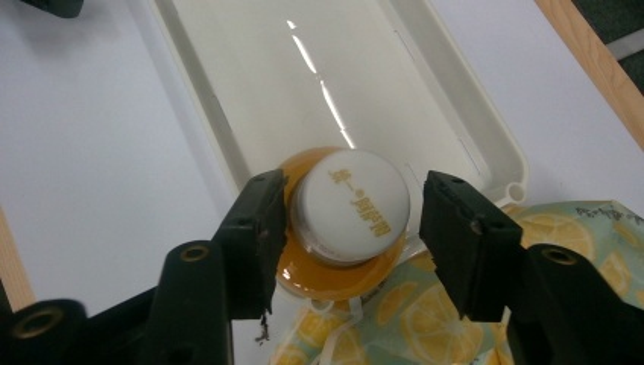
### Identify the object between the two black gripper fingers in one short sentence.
It is a container of orange-brown contents with a round white lid.

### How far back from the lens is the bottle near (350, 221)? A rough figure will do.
9 centimetres.

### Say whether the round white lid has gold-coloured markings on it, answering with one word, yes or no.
Yes

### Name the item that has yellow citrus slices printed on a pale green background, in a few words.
A fruit-print bag or cloth

